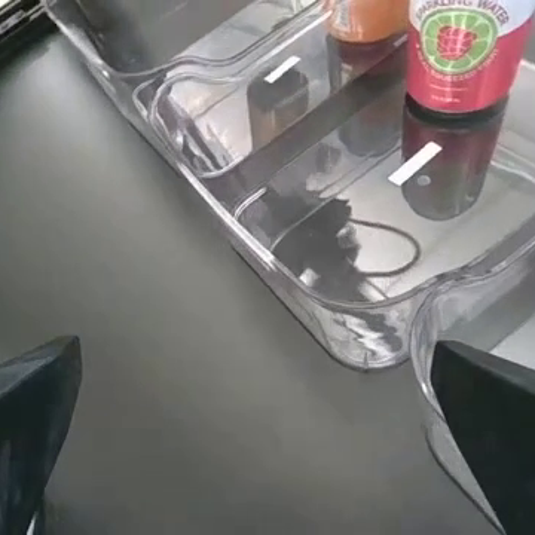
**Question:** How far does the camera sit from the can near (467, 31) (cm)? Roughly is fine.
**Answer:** 26

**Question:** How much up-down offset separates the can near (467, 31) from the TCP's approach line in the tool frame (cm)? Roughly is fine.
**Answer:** up 9

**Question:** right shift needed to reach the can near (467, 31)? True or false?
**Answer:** true

